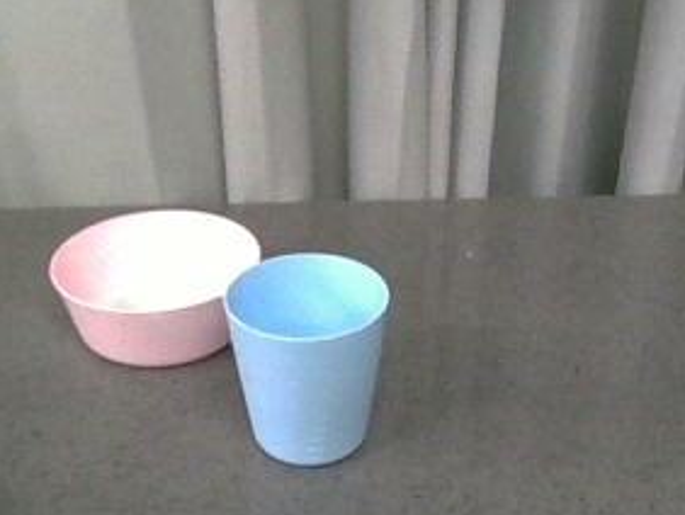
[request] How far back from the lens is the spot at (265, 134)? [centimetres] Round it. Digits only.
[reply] 71
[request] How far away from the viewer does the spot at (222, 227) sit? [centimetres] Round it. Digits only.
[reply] 60
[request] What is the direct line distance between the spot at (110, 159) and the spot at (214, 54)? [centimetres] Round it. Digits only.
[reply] 11
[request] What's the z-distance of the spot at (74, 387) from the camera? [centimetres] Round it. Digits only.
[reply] 52
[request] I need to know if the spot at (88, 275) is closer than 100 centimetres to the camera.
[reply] Yep.
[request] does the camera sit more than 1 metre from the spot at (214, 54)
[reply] Nope.
